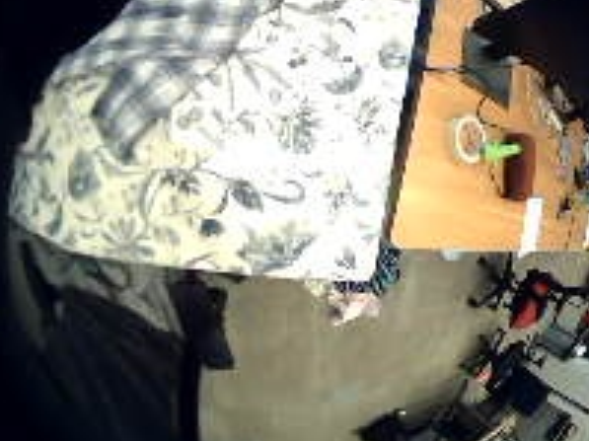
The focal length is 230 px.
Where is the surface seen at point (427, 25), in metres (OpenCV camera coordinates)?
(0.265, -0.444, 0.340)

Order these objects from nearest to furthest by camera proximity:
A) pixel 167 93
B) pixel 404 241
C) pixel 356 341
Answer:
pixel 167 93
pixel 404 241
pixel 356 341

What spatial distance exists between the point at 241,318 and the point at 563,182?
1.834m

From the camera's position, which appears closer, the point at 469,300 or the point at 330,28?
the point at 330,28

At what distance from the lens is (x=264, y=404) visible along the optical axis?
1519 millimetres

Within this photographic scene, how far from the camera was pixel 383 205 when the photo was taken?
36.6cm

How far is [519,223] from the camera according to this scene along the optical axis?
49.7 centimetres

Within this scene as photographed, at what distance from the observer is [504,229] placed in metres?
0.489

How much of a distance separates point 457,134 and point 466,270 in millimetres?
1782

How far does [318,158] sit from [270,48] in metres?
0.180

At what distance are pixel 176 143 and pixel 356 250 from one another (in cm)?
32.3

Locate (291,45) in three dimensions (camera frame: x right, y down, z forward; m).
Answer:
(-0.020, -0.256, 0.290)

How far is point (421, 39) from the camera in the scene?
1.166 ft

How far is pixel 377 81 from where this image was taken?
0.315m

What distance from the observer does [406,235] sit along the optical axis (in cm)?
43.9

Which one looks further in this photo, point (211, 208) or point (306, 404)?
point (306, 404)

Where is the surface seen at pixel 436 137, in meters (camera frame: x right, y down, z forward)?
(0.291, -0.178, 0.398)

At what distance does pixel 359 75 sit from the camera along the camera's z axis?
0.310 m

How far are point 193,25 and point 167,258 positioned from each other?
34.0 centimetres

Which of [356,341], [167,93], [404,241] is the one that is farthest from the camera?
[356,341]

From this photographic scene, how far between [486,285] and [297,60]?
251.3 cm

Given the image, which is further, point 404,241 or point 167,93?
point 404,241

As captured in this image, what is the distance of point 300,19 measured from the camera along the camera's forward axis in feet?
0.917
